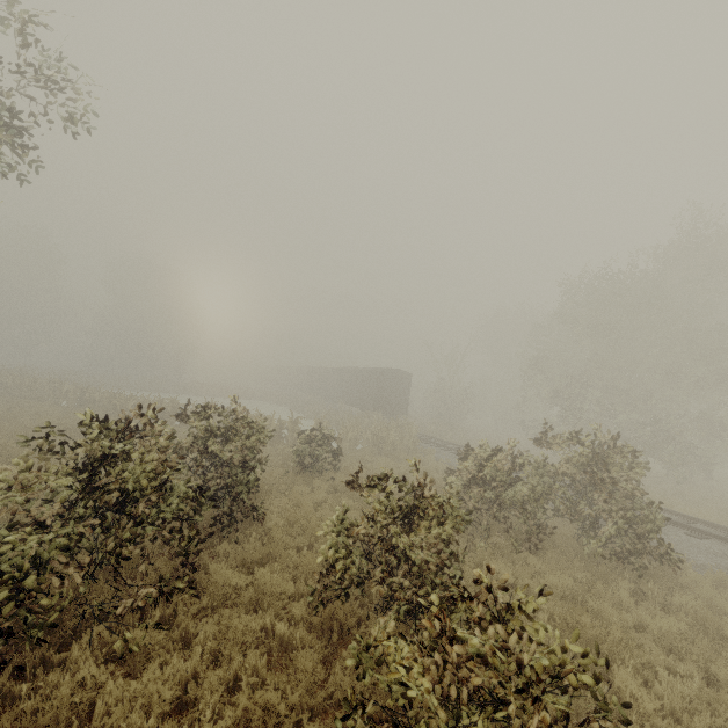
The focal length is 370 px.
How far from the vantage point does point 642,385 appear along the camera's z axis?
23.7m

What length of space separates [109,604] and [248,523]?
385 centimetres

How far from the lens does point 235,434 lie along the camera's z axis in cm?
923

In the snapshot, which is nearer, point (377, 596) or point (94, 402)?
point (377, 596)

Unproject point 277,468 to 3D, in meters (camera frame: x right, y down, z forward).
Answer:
(-3.20, 3.91, 13.68)

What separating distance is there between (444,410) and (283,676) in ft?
107

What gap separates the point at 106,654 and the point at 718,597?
11286 mm

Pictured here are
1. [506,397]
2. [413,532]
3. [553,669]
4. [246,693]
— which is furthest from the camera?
[506,397]

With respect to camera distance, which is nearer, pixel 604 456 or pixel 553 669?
pixel 553 669

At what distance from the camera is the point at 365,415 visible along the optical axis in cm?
2893

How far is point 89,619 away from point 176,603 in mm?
1106

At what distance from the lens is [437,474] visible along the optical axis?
16.5 meters

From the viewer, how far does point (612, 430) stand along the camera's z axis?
80.5ft

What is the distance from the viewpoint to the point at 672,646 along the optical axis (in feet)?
21.0

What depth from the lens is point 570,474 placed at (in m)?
9.63

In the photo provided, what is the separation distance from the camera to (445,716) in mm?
2717

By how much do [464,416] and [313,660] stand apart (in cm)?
3218

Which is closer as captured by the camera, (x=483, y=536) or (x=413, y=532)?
(x=413, y=532)

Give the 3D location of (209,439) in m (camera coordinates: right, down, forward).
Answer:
(-3.73, 1.85, 8.90)

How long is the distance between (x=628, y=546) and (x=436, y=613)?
322 inches

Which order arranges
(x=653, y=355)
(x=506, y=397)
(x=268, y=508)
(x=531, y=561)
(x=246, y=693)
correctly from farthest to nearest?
(x=506, y=397), (x=653, y=355), (x=268, y=508), (x=531, y=561), (x=246, y=693)
